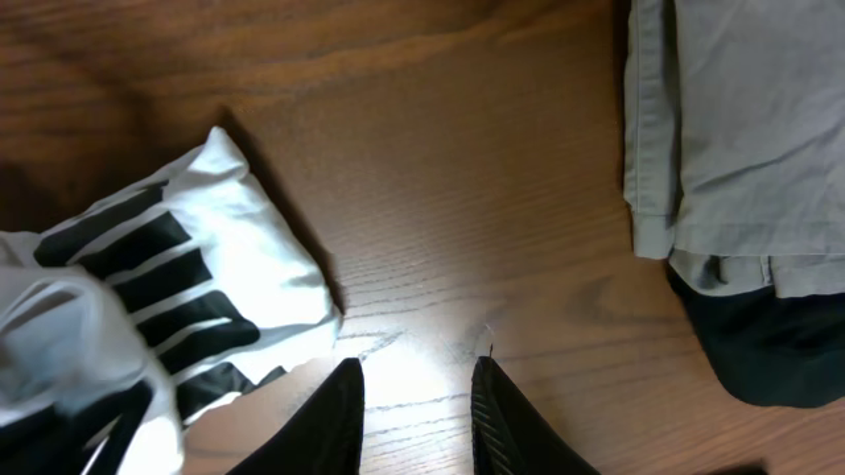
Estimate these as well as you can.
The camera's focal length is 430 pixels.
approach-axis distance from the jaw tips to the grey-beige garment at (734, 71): 18.5 cm
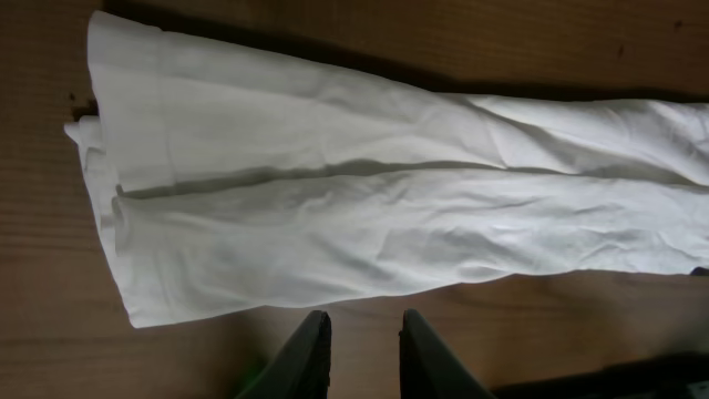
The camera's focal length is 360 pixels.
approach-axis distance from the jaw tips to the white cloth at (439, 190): 12.1 cm
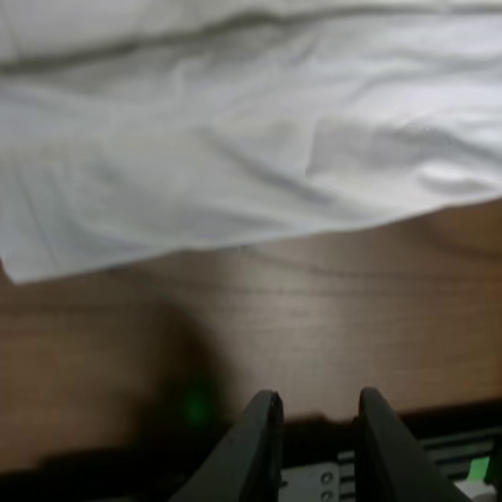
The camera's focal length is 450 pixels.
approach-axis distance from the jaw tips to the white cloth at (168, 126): 13.3 cm
